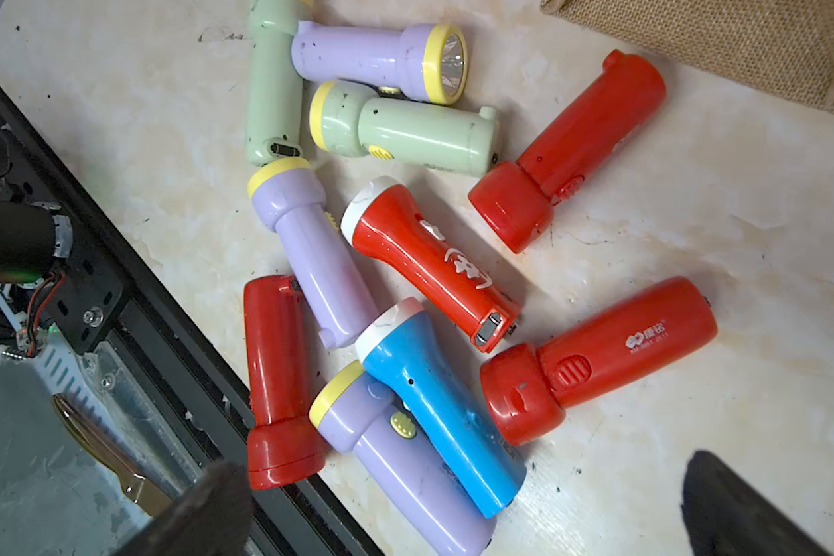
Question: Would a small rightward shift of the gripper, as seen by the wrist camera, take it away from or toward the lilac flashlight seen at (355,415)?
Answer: away from

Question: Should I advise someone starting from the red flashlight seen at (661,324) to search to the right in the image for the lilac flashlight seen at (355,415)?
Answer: no

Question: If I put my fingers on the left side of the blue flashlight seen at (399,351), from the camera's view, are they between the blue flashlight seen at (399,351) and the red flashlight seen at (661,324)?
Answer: no

